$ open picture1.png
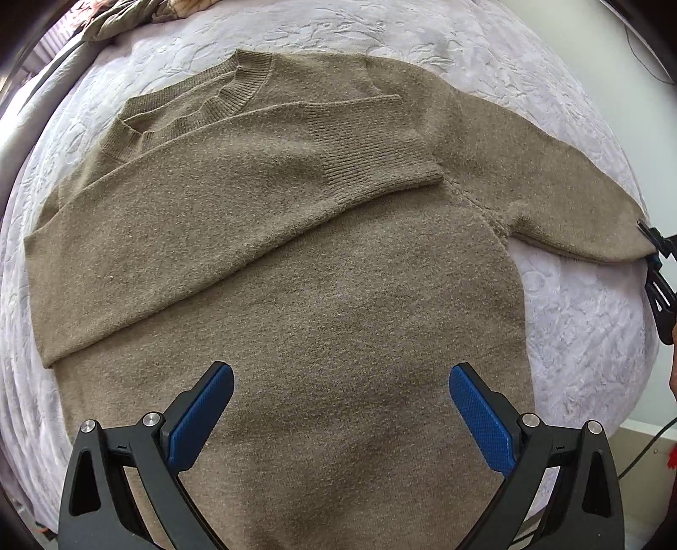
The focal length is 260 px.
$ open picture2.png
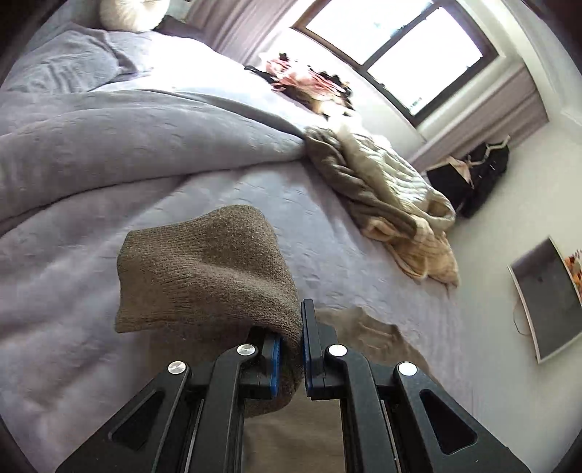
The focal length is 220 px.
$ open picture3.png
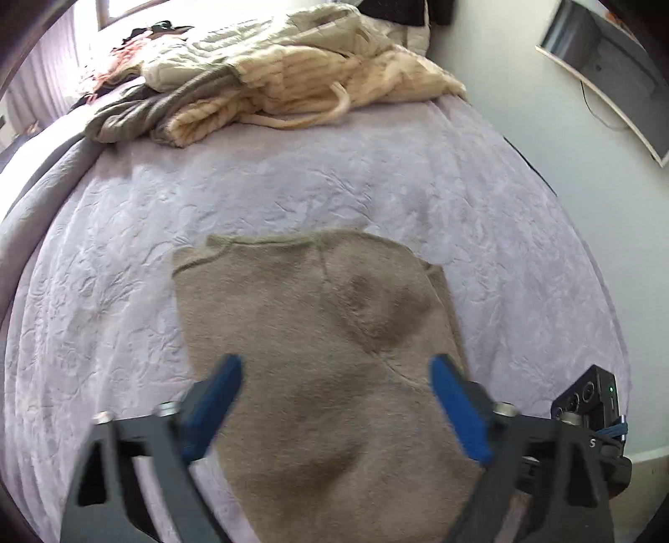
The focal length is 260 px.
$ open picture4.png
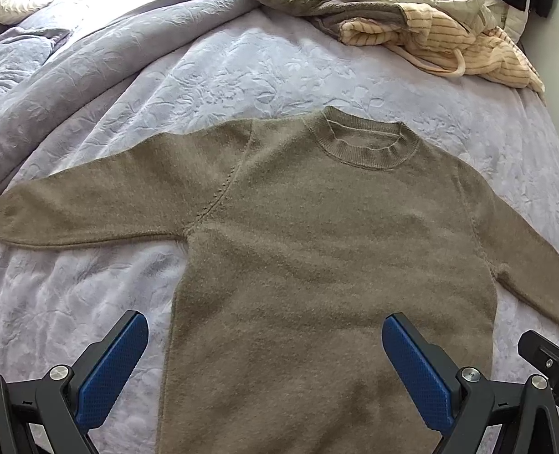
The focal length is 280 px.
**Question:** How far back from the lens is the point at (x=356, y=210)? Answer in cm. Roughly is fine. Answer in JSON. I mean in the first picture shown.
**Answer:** {"answer_cm": 15}

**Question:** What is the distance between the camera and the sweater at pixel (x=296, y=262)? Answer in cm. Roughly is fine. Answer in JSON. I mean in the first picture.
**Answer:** {"answer_cm": 14}

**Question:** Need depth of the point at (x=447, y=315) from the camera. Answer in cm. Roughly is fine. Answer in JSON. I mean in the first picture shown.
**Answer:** {"answer_cm": 14}

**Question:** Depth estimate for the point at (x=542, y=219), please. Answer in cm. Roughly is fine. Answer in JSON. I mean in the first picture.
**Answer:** {"answer_cm": 14}

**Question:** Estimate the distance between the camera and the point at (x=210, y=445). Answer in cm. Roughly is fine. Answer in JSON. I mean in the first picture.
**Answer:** {"answer_cm": 12}

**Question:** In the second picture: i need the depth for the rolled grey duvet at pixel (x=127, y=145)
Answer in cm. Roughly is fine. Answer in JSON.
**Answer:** {"answer_cm": 21}

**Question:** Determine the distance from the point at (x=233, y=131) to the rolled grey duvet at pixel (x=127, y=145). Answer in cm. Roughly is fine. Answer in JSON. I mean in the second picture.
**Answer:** {"answer_cm": 19}

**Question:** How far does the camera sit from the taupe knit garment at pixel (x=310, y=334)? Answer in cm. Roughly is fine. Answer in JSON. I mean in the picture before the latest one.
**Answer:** {"answer_cm": 22}

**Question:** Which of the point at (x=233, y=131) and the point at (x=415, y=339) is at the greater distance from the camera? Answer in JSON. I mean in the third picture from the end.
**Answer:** {"answer": "point at (x=415, y=339)"}

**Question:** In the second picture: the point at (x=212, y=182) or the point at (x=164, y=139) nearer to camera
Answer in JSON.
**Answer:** {"answer": "point at (x=164, y=139)"}

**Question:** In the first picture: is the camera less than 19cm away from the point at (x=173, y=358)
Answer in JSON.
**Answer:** {"answer": true}

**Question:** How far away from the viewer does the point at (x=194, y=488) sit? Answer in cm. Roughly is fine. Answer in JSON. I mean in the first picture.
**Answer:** {"answer_cm": 11}

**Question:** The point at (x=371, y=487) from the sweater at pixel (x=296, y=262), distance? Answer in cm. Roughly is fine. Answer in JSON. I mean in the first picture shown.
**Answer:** {"answer_cm": 14}

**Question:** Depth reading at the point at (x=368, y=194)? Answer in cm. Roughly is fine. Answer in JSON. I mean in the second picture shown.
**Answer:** {"answer_cm": 51}

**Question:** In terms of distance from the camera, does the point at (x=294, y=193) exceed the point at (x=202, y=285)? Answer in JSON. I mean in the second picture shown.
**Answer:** {"answer": true}

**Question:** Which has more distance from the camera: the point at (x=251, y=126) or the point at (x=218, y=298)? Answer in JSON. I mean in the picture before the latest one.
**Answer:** {"answer": "point at (x=251, y=126)"}

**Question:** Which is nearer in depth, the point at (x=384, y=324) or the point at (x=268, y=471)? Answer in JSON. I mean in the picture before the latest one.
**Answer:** {"answer": "point at (x=268, y=471)"}

